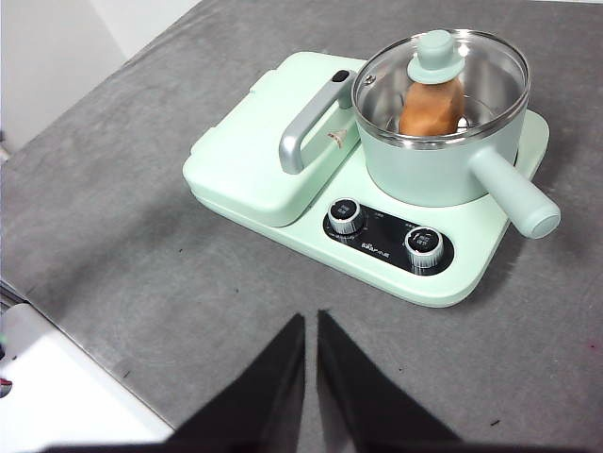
Locate a single mint-green cooker and estimate the distance from the camera (meters).
<377, 235>, 0.416 metres
Compute the depth of point <73, 230> in camera coordinates. Answer in a sentence.
From the lens, point <73, 230> is about 0.621 metres away.
Point <408, 234> from point <554, 254>, distance? Answer in a sentence.
The estimated distance from point <554, 254> to point <408, 234> is 0.153 metres.
